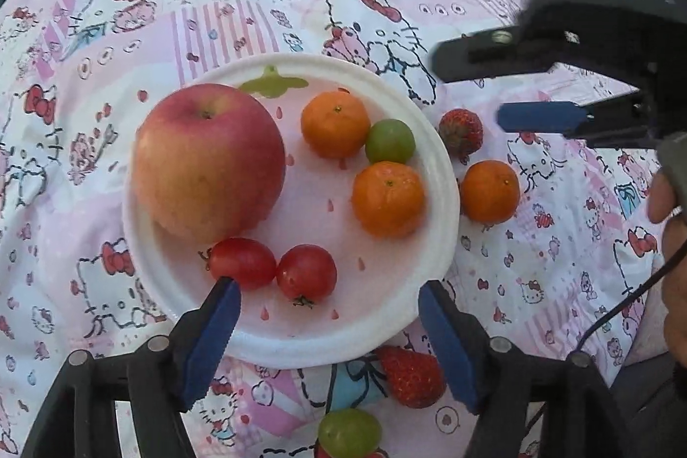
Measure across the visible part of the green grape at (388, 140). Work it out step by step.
Actual size ≈ 3.0 cm
Edge pixels: (366, 140), (415, 141)
Size in the image = √((415 - 366)² + (141 - 140)²) = 49 px
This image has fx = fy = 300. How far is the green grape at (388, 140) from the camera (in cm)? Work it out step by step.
Distance from the camera = focal length · actual size / size in the image = 300 · 3.0 / 49 = 18.4 cm
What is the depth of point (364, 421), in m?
0.118
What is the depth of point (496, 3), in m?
0.257
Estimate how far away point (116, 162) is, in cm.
16.3
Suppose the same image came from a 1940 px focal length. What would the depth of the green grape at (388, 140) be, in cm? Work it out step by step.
Distance from the camera = focal length · actual size / size in the image = 1940 · 3.0 / 49 = 118.8 cm
